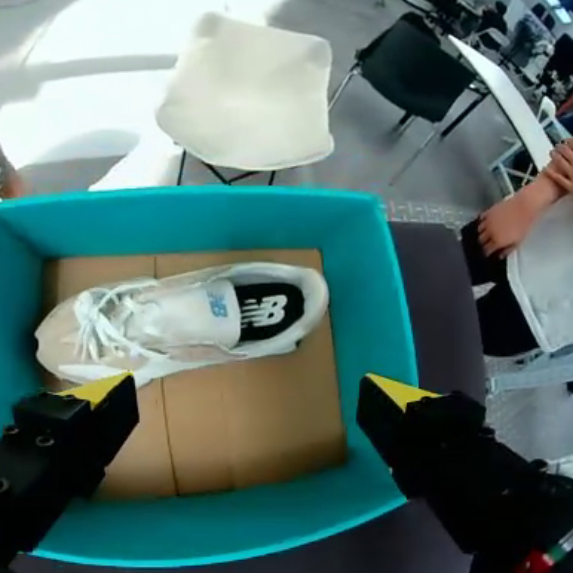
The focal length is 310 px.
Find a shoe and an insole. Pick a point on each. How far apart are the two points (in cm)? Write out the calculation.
Shoe: pixel (233, 312), depth ≈ 27.0 cm
Insole: pixel (273, 305), depth ≈ 32.1 cm
Gap across the image ≈ 3.9 cm
Depth gap = 32.1 - 27.0 = 5.1 cm
Total distance = √(gap across the image² + depth gap²) = √(3.9² + 5.1²) = 6.4 cm
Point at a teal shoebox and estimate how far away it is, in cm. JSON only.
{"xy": [269, 517], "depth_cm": 21.8}
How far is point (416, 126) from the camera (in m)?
1.819
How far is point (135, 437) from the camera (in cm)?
28.8
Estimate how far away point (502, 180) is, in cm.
189.2
